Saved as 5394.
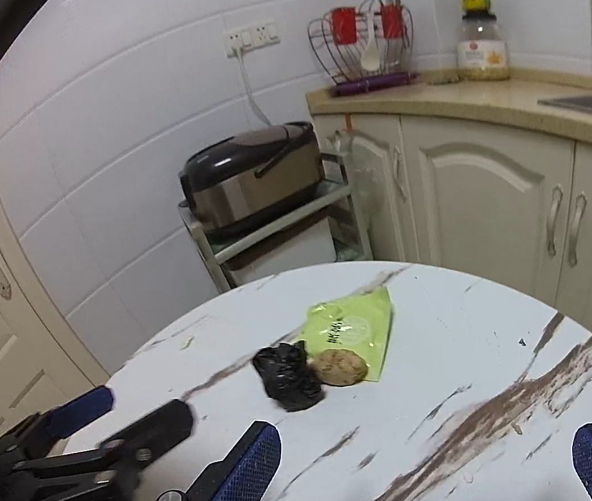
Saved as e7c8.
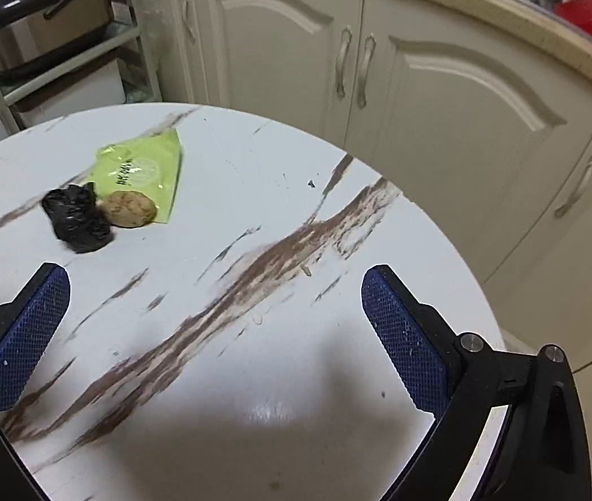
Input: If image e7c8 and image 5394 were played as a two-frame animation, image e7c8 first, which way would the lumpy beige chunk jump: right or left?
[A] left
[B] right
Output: B
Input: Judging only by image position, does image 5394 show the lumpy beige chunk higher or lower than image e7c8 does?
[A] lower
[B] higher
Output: A
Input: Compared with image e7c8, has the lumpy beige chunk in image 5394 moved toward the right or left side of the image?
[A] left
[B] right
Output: B
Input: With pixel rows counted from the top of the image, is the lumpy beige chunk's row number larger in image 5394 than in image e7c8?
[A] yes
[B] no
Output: A
